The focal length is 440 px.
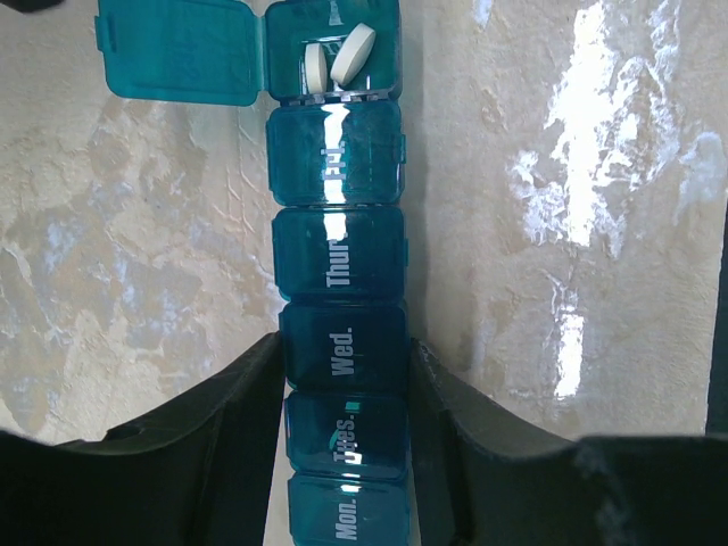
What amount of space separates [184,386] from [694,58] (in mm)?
204

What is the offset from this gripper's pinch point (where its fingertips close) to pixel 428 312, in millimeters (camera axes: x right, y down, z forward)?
(28, -12, 3)

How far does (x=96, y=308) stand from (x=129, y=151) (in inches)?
2.58

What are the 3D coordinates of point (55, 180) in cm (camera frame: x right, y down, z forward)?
(-12.7, -3.9, 17.6)

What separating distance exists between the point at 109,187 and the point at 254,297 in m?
0.07

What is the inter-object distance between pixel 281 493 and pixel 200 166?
0.13 meters

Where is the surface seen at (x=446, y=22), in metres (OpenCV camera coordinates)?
(0.023, -0.079, 0.137)

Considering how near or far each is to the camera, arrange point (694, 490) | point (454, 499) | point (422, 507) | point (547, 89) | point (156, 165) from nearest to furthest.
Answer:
point (694, 490), point (454, 499), point (422, 507), point (547, 89), point (156, 165)

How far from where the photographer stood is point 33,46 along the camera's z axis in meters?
0.17

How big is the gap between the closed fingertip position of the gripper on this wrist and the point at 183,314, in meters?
0.07

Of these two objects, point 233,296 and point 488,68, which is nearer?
point 488,68

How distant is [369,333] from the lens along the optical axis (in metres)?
0.13

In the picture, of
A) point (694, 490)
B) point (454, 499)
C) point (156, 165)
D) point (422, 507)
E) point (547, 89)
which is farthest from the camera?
point (156, 165)

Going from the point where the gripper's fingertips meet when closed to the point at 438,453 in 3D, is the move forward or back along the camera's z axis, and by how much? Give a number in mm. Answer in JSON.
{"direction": "back", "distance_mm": 60}

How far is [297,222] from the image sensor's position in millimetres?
130

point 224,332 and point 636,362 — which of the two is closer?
point 636,362

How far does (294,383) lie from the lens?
0.456 feet

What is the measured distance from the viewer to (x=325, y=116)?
12.3 centimetres

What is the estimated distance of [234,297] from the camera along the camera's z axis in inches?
6.55

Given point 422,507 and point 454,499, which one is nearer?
point 454,499

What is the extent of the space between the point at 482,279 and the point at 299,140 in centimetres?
7.2

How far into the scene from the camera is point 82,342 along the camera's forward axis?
18.5 centimetres

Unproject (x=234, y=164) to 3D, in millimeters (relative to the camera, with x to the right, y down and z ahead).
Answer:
(-49, -40, 159)

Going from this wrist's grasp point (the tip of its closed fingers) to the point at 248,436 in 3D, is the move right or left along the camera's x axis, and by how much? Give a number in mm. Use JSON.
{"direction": "left", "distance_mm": 19}

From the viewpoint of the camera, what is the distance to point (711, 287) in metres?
0.13

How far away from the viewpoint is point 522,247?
142 millimetres
